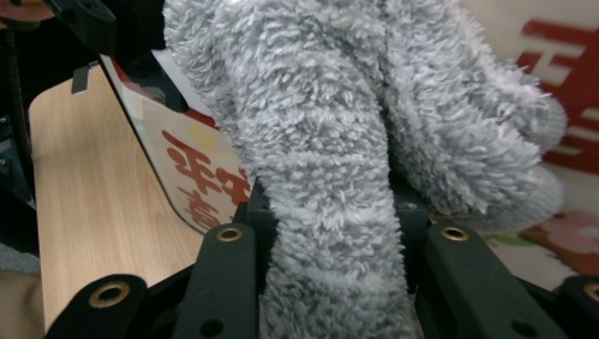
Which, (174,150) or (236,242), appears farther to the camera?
(174,150)

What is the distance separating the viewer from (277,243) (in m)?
0.075

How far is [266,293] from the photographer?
0.251ft

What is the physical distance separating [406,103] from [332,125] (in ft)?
0.061

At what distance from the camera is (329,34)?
69 mm

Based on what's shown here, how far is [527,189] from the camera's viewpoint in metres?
0.072

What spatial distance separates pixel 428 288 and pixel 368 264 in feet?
0.053

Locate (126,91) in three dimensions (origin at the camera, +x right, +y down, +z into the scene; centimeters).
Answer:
(-10.1, -4.6, 17.9)

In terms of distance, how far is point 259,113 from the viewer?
7.3 cm

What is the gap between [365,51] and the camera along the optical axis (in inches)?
2.77

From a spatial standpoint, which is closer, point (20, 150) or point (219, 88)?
point (219, 88)

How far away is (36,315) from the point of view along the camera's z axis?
287 mm

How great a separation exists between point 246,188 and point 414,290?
4.98 inches

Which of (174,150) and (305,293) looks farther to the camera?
(174,150)

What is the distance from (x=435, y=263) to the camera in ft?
0.217

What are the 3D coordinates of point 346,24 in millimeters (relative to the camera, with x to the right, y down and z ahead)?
(11, -32, 68)

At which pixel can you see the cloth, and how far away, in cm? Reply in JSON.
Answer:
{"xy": [332, 212], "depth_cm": 7.0}

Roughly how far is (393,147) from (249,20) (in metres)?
0.047
